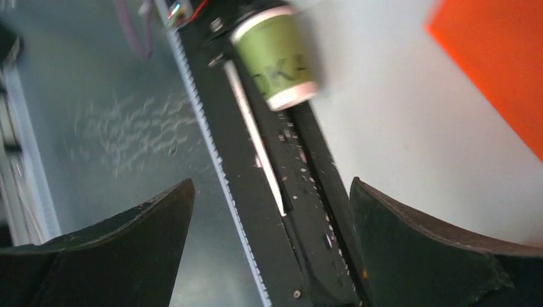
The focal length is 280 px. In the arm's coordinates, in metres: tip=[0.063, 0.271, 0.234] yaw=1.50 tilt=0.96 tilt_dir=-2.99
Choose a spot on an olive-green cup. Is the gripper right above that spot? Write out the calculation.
Olive-green cup: pixel (264, 38)
Where the gripper would land: (323, 171)
Offset right in the image ≈ -0.054 m
Offset up in the image ≈ 0.152 m
Image right, in the arm's axes = (cos(yaw), sin(yaw)) = (cos(1.50), sin(1.50)) = (0.071, 0.997)
Image up, in the arm's axes = (-sin(yaw), cos(yaw)) = (-0.997, 0.071)
Move = offset right × image right + offset up × image up = -0.054 × (0.071, 0.997) + 0.152 × (-0.997, 0.071) = (-0.155, -0.043) m
New position = tip + move = (0.063, 0.271) + (-0.155, -0.043) = (-0.092, 0.228) m
Distance to move = √((-0.155)² + (-0.043)²) = 0.161 m
Lined up (within 0.02 m)? 0.161 ≥ 0.02, so no
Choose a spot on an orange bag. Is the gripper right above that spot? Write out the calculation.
Orange bag: pixel (487, 31)
Where the gripper would land: (323, 171)
Offset right in the image ≈ 0.157 m
Offset up in the image ≈ 0.128 m
Image right, in the arm's axes = (cos(yaw), sin(yaw)) = (cos(1.50), sin(1.50)) = (0.071, 0.997)
Image up, in the arm's axes = (-sin(yaw), cos(yaw)) = (-0.997, 0.071)
Move = offset right × image right + offset up × image up = 0.157 × (0.071, 0.997) + 0.128 × (-0.997, 0.071) = (-0.116, 0.166) m
New position = tip + move = (0.063, 0.271) + (-0.116, 0.166) = (-0.053, 0.437) m
Distance to move = √((-0.116)² + 0.166²) = 0.203 m
Lined up (within 0.02 m)? 0.203 ≥ 0.02, so no
